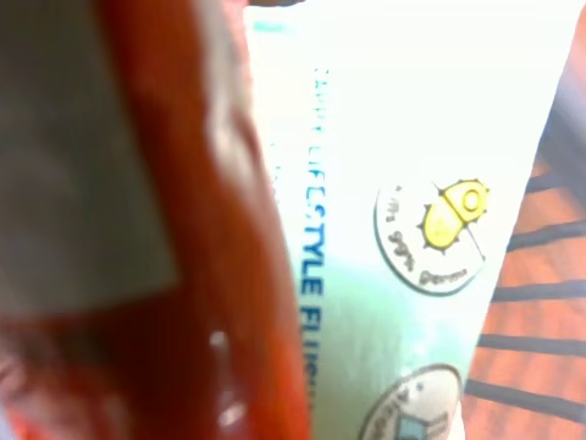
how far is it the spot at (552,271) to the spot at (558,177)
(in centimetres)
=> Approximately 6.6 cm
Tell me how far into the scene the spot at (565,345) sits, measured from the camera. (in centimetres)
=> Approximately 23.6 cm
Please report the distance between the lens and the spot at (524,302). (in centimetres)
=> Approximately 26.6 cm
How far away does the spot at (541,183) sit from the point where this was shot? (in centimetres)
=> Approximately 22.3 cm
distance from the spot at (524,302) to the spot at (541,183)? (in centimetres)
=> Approximately 9.0 cm
